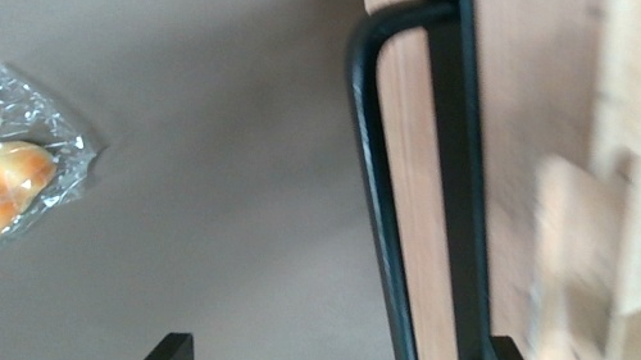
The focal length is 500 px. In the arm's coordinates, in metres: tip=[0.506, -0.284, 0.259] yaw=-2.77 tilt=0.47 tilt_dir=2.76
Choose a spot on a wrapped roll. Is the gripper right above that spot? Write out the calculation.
Wrapped roll: pixel (4, 186)
Where the gripper would land: (238, 86)
Gap right in the picture ~ -0.157 m
Gap up in the picture ~ -0.036 m
Picture right, in the arm's axes = (cos(yaw), sin(yaw)) = (cos(-2.77), sin(-2.77)) = (-0.932, -0.363)
Picture up, in the arm's axes = (-sin(yaw), cos(yaw)) = (0.363, -0.932)
Move = gap right * picture right + gap up * picture up = -0.157 * (-0.932, -0.363) + (-0.036) * (0.363, -0.932) = (0.133, 0.091) m
Goal = tip + move = (0.506, -0.284) + (0.133, 0.091) = (0.639, -0.193) m
Length of the move = sqrt(0.133**2 + 0.091**2) = 0.161 m
Lined up (within 0.02 m)? 0.161 >= 0.02, so no
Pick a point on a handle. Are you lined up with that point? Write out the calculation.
Handle: pixel (376, 178)
Where the gripper would land: (238, 86)
Gap right in the picture ~ 0.018 m
Gap up in the picture ~ 0.046 m (measured parallel to the ground, though from here the point appears below the landing spot)
Picture right, in the arm's axes = (cos(yaw), sin(yaw)) = (cos(-2.77), sin(-2.77)) = (-0.932, -0.363)
Picture up, in the arm's axes = (-sin(yaw), cos(yaw)) = (0.363, -0.932)
Move = gap right * picture right + gap up * picture up = 0.018 * (-0.932, -0.363) + 0.046 * (0.363, -0.932) = (0.000, -0.049) m
Goal = tip + move = (0.506, -0.284) + (0.000, -0.049) = (0.506, -0.333) m
Length of the move = sqrt(0.000**2 + (-0.049)**2) = 0.049 m
Lined up (within 0.02 m)? 0.049 >= 0.02, so no
